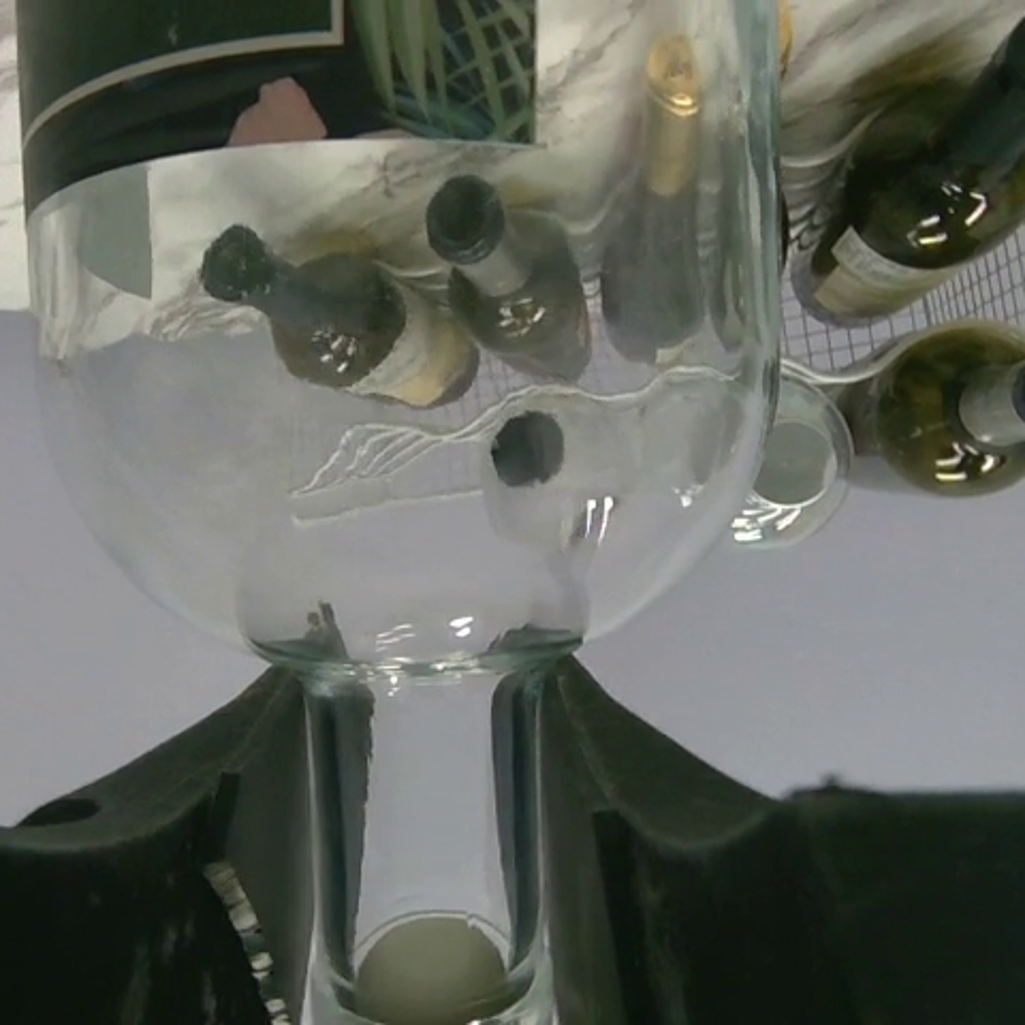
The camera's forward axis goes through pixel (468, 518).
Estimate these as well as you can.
Suppose the camera sits at the origin with axes x right, y forward, z up. Where, in mm, is the wine bottle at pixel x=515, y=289?
(4, 73, 20)
Tell me the coordinates of the white label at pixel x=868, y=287 in the camera's frame of reference, where the axes are x right, y forward, z up, in mm.
(193, 400, 111)
